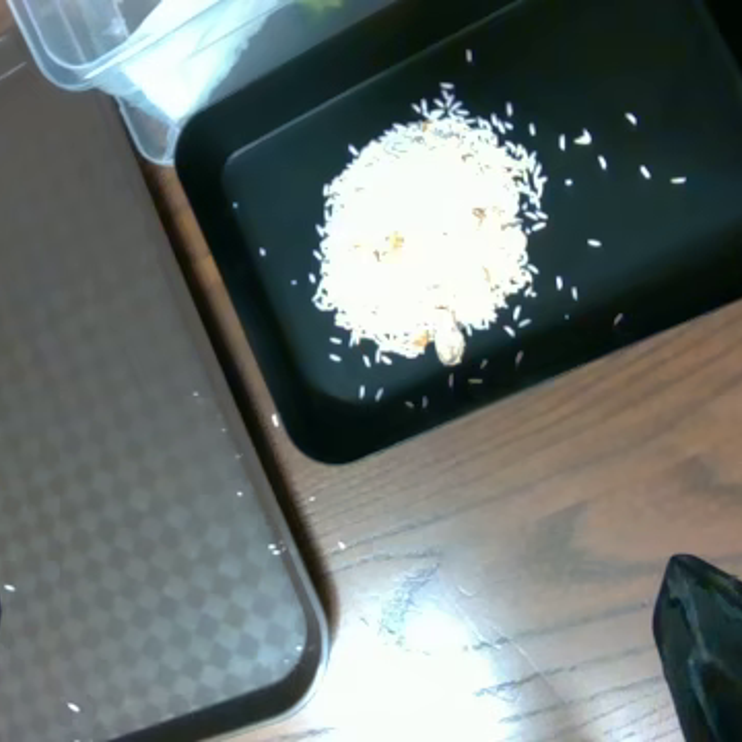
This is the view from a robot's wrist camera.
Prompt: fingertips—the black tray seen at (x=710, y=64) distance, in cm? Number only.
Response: 33.4

